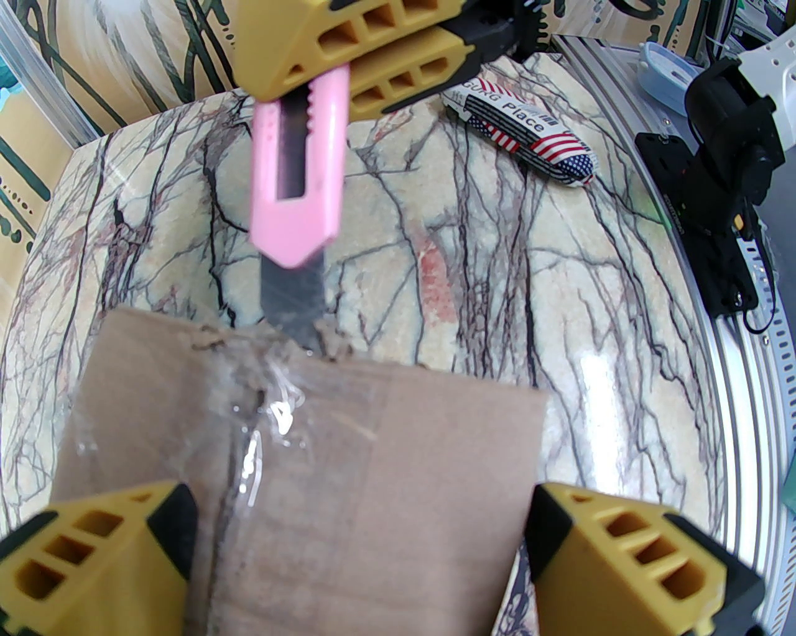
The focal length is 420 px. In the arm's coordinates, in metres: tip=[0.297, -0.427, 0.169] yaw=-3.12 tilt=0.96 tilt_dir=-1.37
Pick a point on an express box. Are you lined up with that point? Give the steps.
Express box: pixel (372, 483)
Going straight down, the gripper lands at: (339, 496)
Offset right in the image ≈ 0.009 m
Offset up in the image ≈ 0.003 m
Image right, in the arm's axes = (cos(yaw), sin(yaw)) = (cos(-3.12), sin(-3.12)) = (-1.000, -0.022)
Image up, in the arm's axes = (-sin(yaw), cos(yaw)) = (0.022, -1.000)
Move = offset right × image right + offset up × image up = 0.009 × (-1.000, -0.022) + 0.003 × (0.022, -1.000) = (-0.009, -0.003) m
Goal = tip + move = (0.297, -0.427) + (-0.009, -0.003) = (0.288, -0.430) m
Length of the move = √((-0.009)² + (-0.003)²) = 0.009 m
Lined up (within 0.02 m)? 0.009 < 0.02, so yes
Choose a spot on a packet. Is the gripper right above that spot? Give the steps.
Packet: pixel (529, 133)
Going straight down, the gripper lands at: (339, 496)
Offset right in the image ≈ 0.125 m
Offset up in the image ≈ 0.254 m
Image right, in the arm's axes = (cos(yaw), sin(yaw)) = (cos(-3.12), sin(-3.12)) = (-1.000, -0.022)
Image up, in the arm's axes = (-sin(yaw), cos(yaw)) = (0.022, -1.000)
Move = offset right × image right + offset up × image up = 0.125 × (-1.000, -0.022) + 0.254 × (0.022, -1.000) = (-0.119, -0.257) m
Goal = tip + move = (0.297, -0.427) + (-0.119, -0.257) = (0.178, -0.684) m
Length of the move = √((-0.119)² + (-0.257)²) = 0.283 m
Lined up (within 0.02 m)? 0.283 ≥ 0.02, so no
